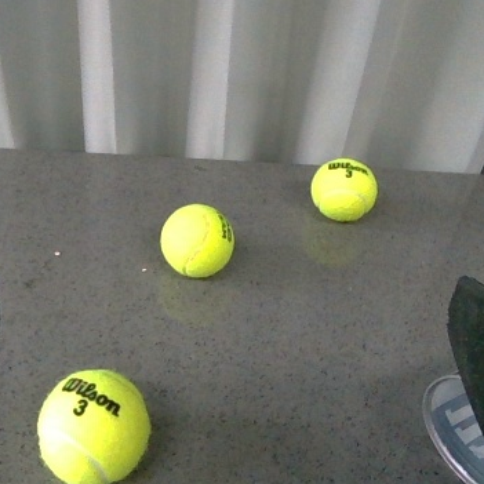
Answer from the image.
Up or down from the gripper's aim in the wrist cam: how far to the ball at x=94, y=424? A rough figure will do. down by 20 cm
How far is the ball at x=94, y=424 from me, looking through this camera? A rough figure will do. 31 cm
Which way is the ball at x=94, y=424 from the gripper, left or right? left
